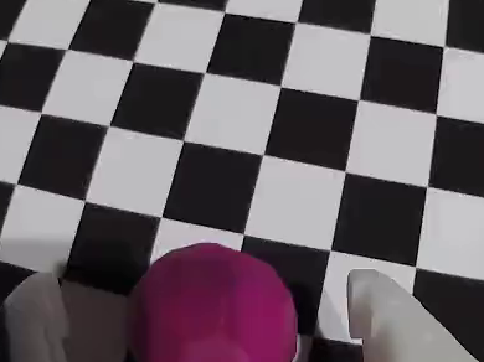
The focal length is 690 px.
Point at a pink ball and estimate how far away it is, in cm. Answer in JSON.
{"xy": [211, 308], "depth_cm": 11.7}
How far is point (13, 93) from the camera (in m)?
0.171
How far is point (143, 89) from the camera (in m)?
0.171
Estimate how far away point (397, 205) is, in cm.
15.8
